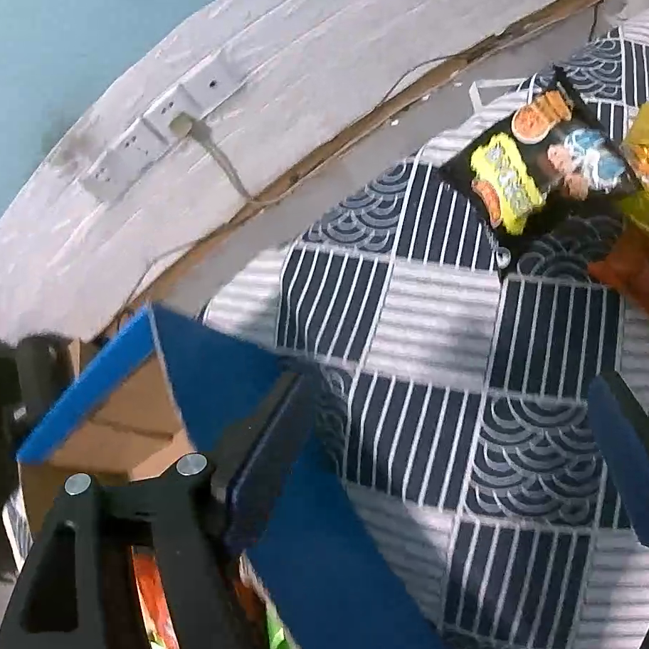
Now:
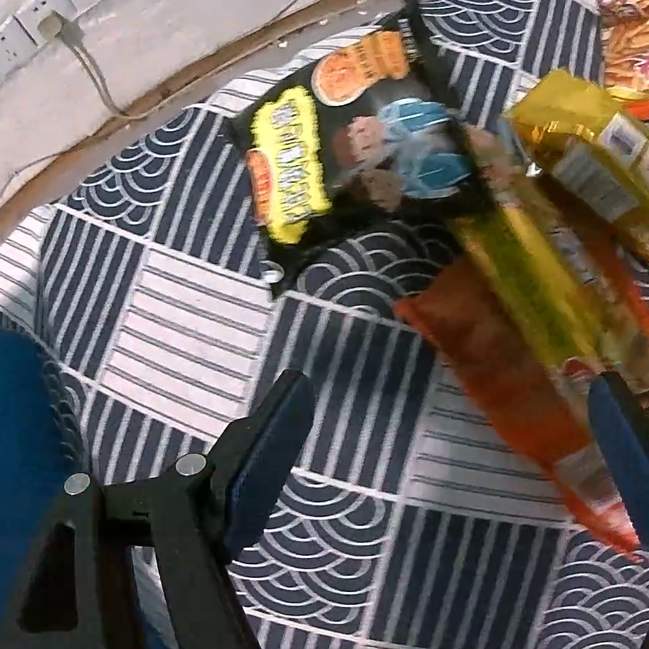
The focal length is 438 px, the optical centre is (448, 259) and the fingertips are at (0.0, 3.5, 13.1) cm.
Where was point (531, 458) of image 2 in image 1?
out of view
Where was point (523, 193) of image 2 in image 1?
out of view
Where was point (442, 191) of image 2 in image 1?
[612, 181]
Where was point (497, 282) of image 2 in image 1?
out of view
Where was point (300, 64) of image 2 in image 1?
[485, 122]
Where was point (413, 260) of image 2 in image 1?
[590, 241]
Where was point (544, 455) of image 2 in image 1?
out of view
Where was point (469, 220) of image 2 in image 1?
[628, 199]
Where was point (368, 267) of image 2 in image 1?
[562, 250]
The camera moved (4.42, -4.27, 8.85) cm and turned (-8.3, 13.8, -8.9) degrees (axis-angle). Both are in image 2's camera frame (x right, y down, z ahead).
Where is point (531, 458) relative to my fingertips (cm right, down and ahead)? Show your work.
In image 1: out of view, so can't triangulate
Estimated depth ≈ 16.0 cm
Right of the camera ≈ 3.3 cm
Down from the camera ≈ 8.0 cm
Offset = (right, down, depth) - fingertips = (3.3, 8.0, 16.0) - (0.0, 3.5, 13.1) = (3.3, 4.5, 2.9) cm
Between the fingers? no
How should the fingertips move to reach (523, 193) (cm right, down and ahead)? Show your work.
In image 1: out of view, so can't triangulate
Estimated depth ≈ 15.3 cm
Right of the camera = (x - centre x) · depth / focal length = (523 - 448) · 15.3 / 438 = 2.6 cm
Down from the camera = (y - centre y) · depth / focal length = (193 - 259) · 15.3 / 438 = -2.3 cm
Offset = (right, down, depth) - fingertips = (2.6, -2.3, 15.3) - (0.0, 3.5, 13.1) = (2.6, -5.8, 2.2) cm
Between the fingers? no
